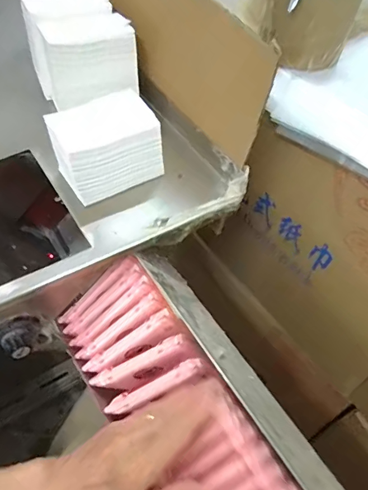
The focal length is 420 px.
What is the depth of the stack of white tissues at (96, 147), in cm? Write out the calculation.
Endpoints: (56, 159), (160, 125)
Actual size: about 12.0 cm
Apparent size = sqrt((160 - 56)^2 + (159 - 125)^2) = 109 px
Depth = focal length * actual size / apparent size = 420 * 12.0 / 109 = 46.2 cm
